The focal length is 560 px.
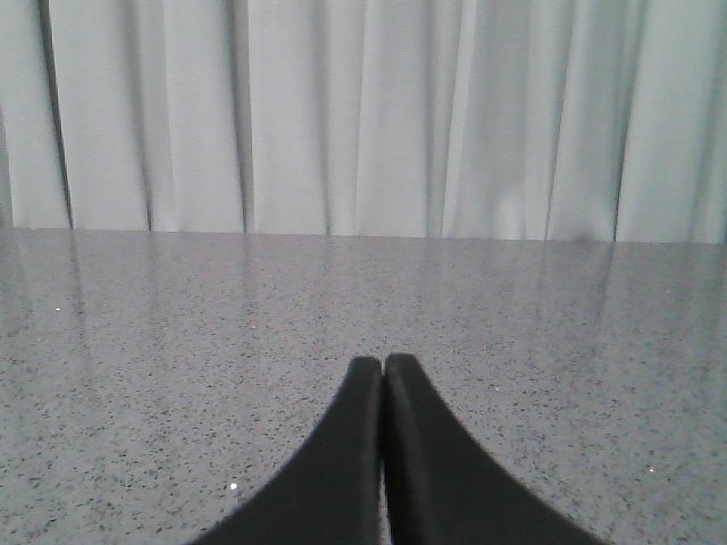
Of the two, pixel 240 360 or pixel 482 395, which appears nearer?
pixel 482 395

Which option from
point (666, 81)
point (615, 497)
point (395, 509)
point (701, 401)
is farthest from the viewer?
point (666, 81)

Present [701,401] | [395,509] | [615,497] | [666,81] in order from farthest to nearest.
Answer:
[666,81]
[701,401]
[615,497]
[395,509]

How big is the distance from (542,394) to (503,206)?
417mm

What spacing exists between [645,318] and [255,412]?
35.6 cm

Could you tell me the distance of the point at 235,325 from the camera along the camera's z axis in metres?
0.471

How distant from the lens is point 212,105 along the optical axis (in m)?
0.712

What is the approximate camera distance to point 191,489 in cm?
28.3

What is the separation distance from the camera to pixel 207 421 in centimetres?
33.9

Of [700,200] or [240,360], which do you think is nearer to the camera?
[240,360]

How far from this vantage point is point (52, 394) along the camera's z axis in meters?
0.367

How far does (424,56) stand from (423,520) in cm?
70.1

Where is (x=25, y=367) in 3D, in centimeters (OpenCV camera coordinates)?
(-22.8, 8.4, 40.0)

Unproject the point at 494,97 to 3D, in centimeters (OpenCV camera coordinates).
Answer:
(18.3, -19.0, 71.0)

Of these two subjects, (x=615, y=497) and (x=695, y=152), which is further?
(x=695, y=152)

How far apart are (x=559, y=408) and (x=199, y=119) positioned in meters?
0.550

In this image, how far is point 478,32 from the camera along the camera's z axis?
67.6cm

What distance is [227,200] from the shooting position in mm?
748

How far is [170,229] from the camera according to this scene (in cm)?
76.2

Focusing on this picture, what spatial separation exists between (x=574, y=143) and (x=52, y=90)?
66.7cm

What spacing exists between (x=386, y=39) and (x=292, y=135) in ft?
0.543

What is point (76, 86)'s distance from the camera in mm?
711

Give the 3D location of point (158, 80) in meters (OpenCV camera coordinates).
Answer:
(-0.244, -0.215, 0.725)
